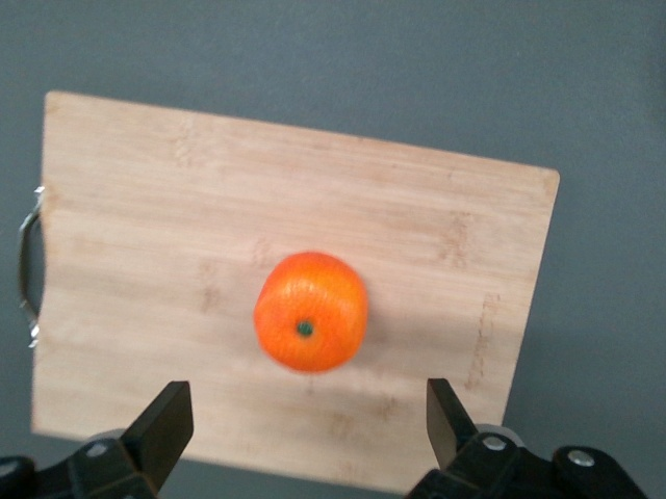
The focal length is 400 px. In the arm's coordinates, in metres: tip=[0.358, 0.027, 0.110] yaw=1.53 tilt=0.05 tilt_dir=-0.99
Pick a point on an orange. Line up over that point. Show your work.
Orange: pixel (310, 309)
Spot straight below the gripper: (320, 357)
Offset right in the picture ~ -0.005 m
Offset up in the picture ~ 0.027 m
Picture right, in the arm's axes = (cos(yaw), sin(yaw)) = (cos(1.53), sin(1.53)) = (0.041, 0.999)
Picture up, in the arm's axes = (-sin(yaw), cos(yaw)) = (-0.999, 0.041)
Move = offset right * picture right + offset up * picture up = -0.005 * (0.041, 0.999) + 0.027 * (-0.999, 0.041) = (-0.027, -0.004) m
Target = tip + move = (0.358, 0.027) + (-0.027, -0.004) = (0.331, 0.023) m
Distance to move = sqrt((-0.027)**2 + (-0.004)**2) = 0.027 m
Lined up before the move (within 0.02 m)? 0.027 >= 0.02, so no
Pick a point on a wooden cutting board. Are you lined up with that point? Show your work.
Wooden cutting board: pixel (174, 208)
Spot straight below the gripper: (320, 357)
Offset right in the picture ~ -0.098 m
Offset up in the picture ~ 0.082 m
Picture right, in the arm's axes = (cos(yaw), sin(yaw)) = (cos(1.53), sin(1.53)) = (0.041, 0.999)
Picture up, in the arm's axes = (-sin(yaw), cos(yaw)) = (-0.999, 0.041)
Move = offset right * picture right + offset up * picture up = -0.098 * (0.041, 0.999) + 0.082 * (-0.999, 0.041) = (-0.086, -0.095) m
Target = tip + move = (0.358, 0.027) + (-0.086, -0.095) = (0.272, -0.068) m
Distance to move = sqrt((-0.086)**2 + (-0.095)**2) = 0.128 m
Lined up (within 0.02 m)? 0.128 >= 0.02, so no
